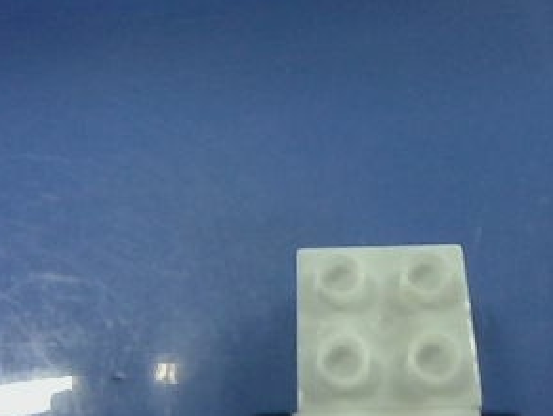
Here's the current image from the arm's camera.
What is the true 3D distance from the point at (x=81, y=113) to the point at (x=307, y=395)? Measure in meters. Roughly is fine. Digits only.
0.10
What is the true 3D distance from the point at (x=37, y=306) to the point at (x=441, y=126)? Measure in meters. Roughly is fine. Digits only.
0.10
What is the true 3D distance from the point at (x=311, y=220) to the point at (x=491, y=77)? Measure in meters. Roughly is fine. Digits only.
0.06
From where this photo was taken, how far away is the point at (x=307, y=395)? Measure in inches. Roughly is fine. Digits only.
6
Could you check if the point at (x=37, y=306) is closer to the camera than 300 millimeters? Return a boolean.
True
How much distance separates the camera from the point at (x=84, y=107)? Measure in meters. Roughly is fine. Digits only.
0.22
